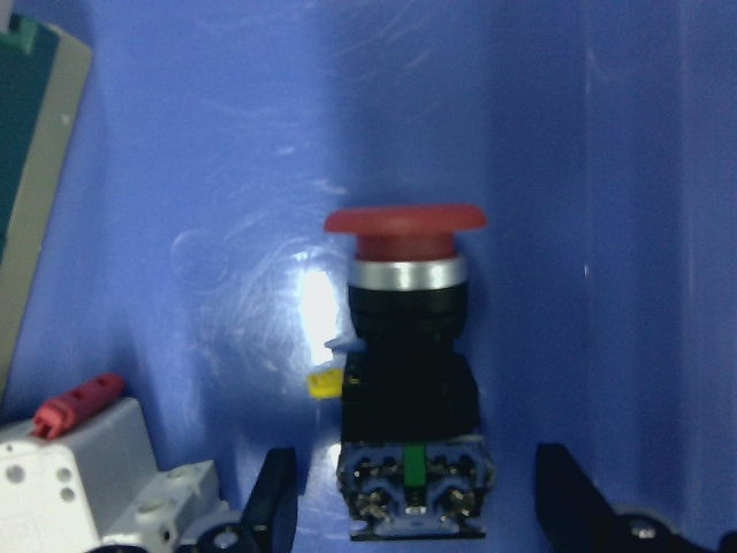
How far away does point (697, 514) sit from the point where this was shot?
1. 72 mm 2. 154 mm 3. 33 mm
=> 2.
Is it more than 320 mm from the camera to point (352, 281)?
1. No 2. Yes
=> 1.
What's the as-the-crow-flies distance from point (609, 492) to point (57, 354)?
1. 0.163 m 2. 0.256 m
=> 1.
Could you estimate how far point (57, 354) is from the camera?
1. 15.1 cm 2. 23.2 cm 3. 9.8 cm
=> 1.
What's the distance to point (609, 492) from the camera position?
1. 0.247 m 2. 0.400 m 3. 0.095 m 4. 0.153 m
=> 4.
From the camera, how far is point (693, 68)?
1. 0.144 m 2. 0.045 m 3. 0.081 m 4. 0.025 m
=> 1.
